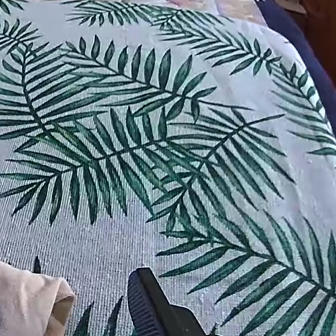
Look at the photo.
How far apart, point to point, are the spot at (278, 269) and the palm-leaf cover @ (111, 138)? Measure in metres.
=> 0.115 m
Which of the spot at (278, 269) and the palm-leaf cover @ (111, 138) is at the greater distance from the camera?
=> the palm-leaf cover @ (111, 138)
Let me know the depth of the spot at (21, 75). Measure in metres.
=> 0.236 m
